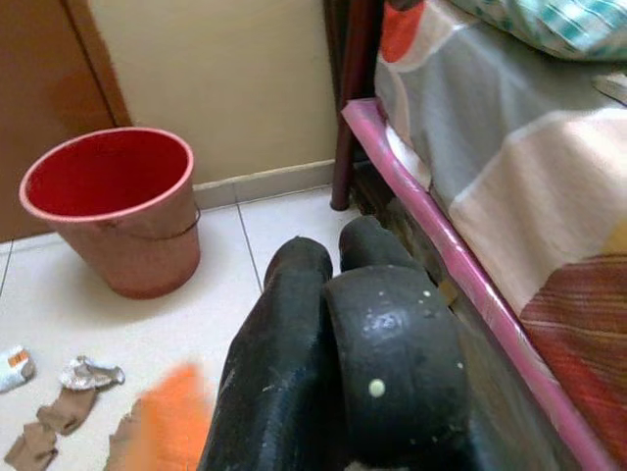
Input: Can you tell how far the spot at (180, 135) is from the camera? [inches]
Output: 36.1 in
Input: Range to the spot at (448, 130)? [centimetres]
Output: 55.8 cm
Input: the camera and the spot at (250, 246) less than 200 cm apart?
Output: yes
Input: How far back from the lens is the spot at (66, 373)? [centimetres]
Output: 75.2 cm
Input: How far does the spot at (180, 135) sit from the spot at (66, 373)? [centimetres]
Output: 53.1 cm
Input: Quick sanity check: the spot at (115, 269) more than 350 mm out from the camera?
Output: yes
